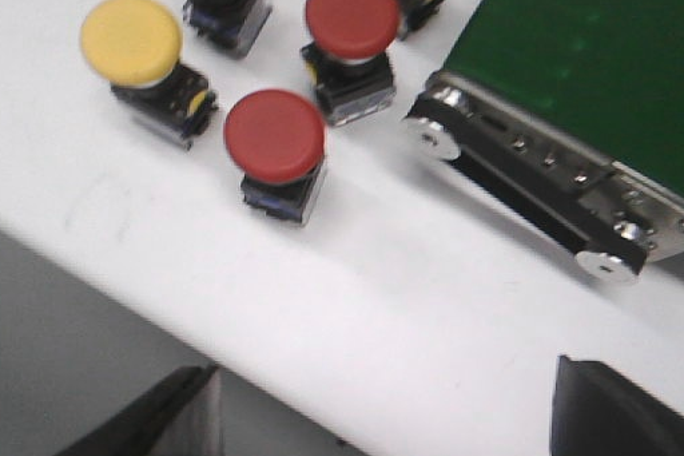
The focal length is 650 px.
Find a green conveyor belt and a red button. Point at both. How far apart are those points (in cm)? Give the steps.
Green conveyor belt: at (675, 66), depth ≈ 27.2 cm
Red button: at (352, 10), depth ≈ 26.2 cm
Offset across the image ≈ 13.4 cm
Depth offset = 27.2 - 26.2 = 1.0 cm
Total distance = √(offset across the image² + depth offset²) = √(13.4² + 1.0²) = 13.4 cm
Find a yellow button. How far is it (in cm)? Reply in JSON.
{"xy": [128, 35], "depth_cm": 25.3}
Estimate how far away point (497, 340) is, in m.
0.314
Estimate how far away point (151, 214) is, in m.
0.314
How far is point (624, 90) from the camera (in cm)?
26.8
